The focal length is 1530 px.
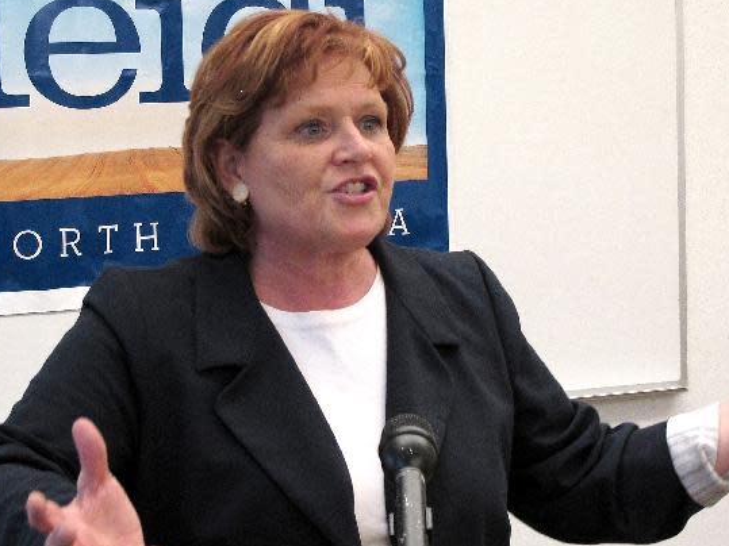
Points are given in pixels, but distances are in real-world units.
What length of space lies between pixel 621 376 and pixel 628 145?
0.57 meters

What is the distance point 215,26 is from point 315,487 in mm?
1914

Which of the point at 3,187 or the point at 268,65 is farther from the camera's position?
the point at 3,187

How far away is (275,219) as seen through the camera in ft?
6.15

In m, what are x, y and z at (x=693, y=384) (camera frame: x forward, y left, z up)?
(3.92, -0.84, -0.29)

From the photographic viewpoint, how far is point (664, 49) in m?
3.82

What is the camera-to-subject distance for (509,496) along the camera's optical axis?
6.56ft

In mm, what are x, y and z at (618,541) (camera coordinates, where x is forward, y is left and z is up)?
(1977, -329, -347)

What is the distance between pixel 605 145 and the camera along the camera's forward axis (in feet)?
12.4

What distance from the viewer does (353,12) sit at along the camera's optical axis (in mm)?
3543

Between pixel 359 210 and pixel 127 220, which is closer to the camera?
pixel 359 210

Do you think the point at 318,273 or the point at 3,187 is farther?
the point at 3,187

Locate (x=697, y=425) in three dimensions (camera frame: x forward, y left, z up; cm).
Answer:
(186, -40, -18)

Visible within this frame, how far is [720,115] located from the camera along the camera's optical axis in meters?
3.90

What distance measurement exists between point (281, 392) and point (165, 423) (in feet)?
0.46

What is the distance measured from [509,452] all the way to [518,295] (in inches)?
72.5

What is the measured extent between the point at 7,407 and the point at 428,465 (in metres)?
2.13

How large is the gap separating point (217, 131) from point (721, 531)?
8.29 ft

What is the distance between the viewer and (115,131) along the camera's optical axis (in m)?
3.37

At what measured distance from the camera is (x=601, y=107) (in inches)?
148

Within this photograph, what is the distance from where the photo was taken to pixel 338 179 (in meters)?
1.83
